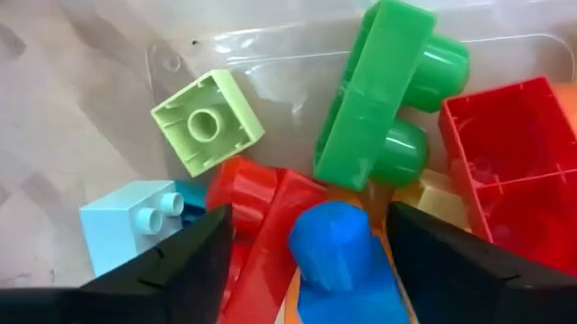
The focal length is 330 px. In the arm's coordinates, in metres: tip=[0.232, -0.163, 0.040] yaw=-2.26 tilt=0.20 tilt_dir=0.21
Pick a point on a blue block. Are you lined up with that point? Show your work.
Blue block: pixel (333, 252)
Going straight down, the gripper lands at: (317, 221)
Error right in the image ≈ 0.007 m
Error up in the image ≈ -0.005 m
Image right, in the arm's axes = (cos(yaw), sin(yaw)) = (cos(-2.26), sin(-2.26)) = (-0.636, -0.772)
Image up, in the arm's axes = (-sin(yaw), cos(yaw)) = (0.772, -0.636)
Move = error right × image right + error up × image up = 0.007 × (-0.636, -0.772) + (-0.005) × (0.772, -0.636) = (-0.008, -0.002) m
Goal = tip + move = (0.232, -0.163) + (-0.008, -0.002) = (0.224, -0.165) m
Length of the move = √((-0.008)² + (-0.002)²) = 0.008 m
Lined up (within 0.02 m)? 0.008 < 0.02, so yes
